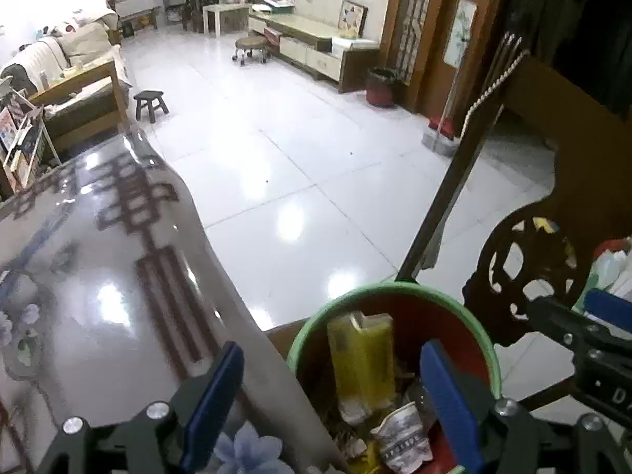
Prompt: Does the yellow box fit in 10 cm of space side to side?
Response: yep

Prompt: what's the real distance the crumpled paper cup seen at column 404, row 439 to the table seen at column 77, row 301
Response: about 39.1 cm

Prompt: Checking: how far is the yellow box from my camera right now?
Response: about 33.7 cm

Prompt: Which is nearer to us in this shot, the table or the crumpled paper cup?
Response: the table

